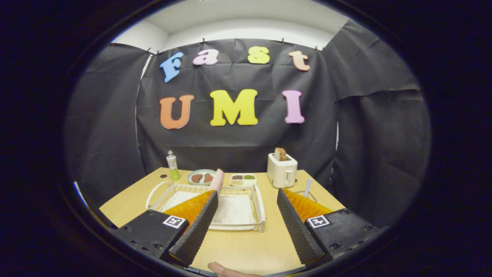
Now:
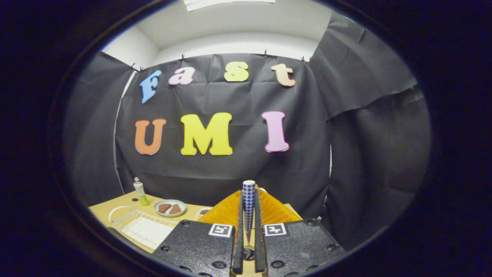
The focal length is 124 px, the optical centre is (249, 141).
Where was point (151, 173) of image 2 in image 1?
[178, 146]
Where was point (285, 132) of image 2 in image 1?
[301, 108]
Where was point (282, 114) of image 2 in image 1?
[299, 93]
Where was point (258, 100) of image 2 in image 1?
[279, 80]
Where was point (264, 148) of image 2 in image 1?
[284, 120]
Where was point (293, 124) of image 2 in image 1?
[307, 101]
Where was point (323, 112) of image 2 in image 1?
[333, 94]
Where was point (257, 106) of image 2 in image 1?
[278, 85]
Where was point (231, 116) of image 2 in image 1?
[256, 92]
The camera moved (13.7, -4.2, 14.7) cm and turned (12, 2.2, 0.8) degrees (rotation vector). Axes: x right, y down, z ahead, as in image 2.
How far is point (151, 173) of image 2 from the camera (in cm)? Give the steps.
Match in image 1: (178, 146)
Lens distortion: too large to triangulate
Depth by eye ~ 66.8 cm
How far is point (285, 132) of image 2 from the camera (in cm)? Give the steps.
Match in image 1: (301, 108)
Lens distortion: too large to triangulate
Depth by eye ~ 81.6 cm
